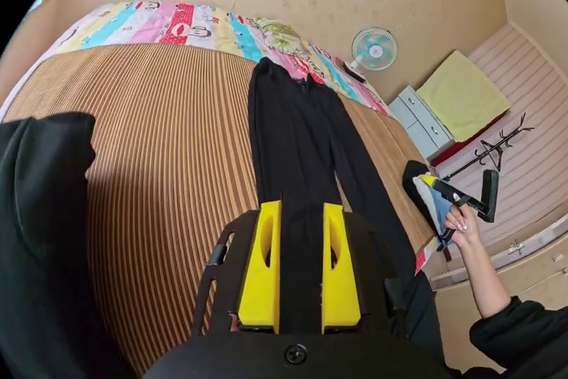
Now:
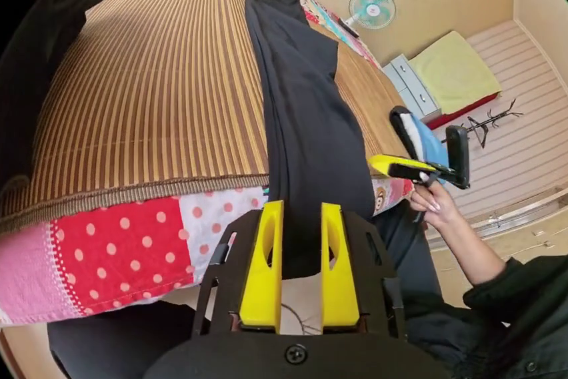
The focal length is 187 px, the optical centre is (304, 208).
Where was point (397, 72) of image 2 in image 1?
[406, 105]
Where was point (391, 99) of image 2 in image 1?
[403, 152]
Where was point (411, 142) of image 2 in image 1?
[422, 200]
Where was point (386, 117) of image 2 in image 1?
[399, 182]
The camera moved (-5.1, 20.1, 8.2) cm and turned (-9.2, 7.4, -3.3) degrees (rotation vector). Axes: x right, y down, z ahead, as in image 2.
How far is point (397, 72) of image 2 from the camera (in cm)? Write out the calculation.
Same point in image 1: (406, 105)
Lens distortion: too large to triangulate
Depth by eye ≈ 205.9 cm
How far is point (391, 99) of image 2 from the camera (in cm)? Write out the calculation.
Same point in image 1: (403, 152)
Lens distortion: too large to triangulate
Depth by eye ≈ 110.0 cm
